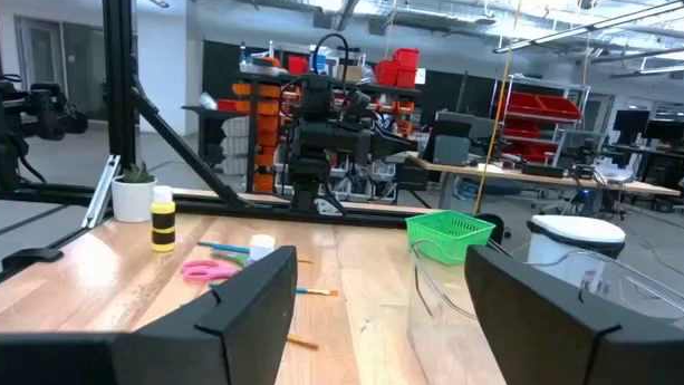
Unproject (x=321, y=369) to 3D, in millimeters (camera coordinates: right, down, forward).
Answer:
(-20, 172, 348)

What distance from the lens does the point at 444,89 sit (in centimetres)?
509.4

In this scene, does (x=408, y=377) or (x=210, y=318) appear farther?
(x=408, y=377)

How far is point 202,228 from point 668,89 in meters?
6.68

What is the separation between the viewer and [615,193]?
2.62m

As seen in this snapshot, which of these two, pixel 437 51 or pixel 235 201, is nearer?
pixel 235 201

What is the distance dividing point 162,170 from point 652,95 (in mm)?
6483

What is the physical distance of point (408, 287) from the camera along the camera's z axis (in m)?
0.53

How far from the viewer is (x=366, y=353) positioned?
1.243 ft

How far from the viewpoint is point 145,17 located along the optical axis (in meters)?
4.83

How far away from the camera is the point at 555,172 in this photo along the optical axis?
2436 mm

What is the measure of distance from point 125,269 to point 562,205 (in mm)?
5085

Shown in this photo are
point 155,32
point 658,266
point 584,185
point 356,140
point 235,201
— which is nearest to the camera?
point 356,140

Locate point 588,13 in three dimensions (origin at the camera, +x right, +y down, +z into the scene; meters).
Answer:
(3.065, -2.219, 4.456)

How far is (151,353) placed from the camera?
4.1 centimetres

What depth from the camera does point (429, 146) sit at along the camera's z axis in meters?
2.37

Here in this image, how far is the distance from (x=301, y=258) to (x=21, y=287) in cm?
35.4

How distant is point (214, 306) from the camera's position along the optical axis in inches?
2.66

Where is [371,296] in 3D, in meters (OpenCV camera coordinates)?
(0.040, 0.143, 0.497)

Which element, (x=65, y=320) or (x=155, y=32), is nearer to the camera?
(x=65, y=320)

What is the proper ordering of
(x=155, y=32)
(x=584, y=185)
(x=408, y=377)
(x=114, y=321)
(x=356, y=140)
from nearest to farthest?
(x=408, y=377) → (x=114, y=321) → (x=356, y=140) → (x=584, y=185) → (x=155, y=32)

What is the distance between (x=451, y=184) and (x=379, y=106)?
80.1 centimetres

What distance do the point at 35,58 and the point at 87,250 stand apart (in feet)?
20.00
